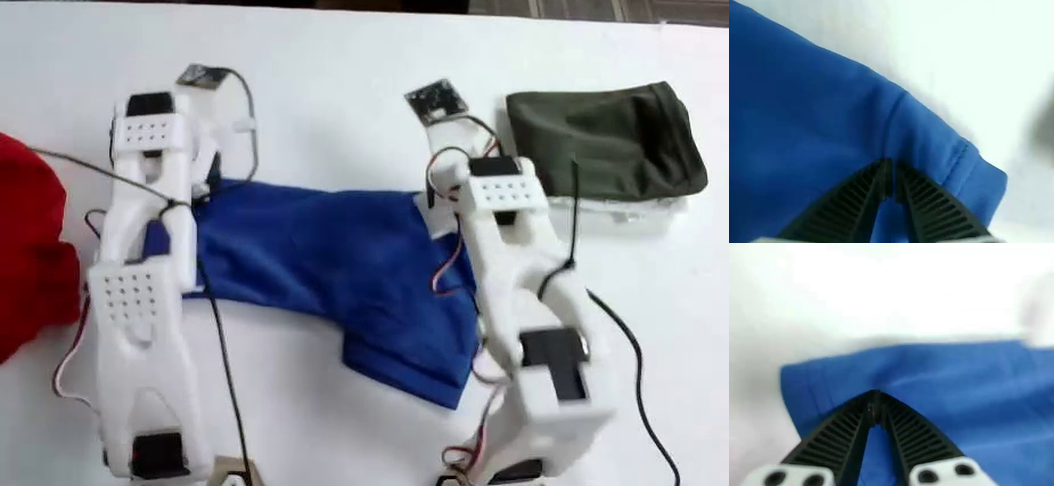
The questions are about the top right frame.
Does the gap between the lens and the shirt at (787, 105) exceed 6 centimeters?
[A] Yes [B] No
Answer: [A]
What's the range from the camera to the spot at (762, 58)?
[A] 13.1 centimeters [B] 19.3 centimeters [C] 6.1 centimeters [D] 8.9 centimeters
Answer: [A]
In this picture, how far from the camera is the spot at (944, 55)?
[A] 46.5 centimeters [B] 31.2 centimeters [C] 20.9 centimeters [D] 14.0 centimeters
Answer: [D]
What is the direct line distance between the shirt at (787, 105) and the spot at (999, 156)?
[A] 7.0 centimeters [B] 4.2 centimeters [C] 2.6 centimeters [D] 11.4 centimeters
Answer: [D]
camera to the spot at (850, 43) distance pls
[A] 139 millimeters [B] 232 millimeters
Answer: [A]
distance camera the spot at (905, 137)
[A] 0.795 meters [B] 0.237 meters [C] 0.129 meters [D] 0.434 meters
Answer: [C]
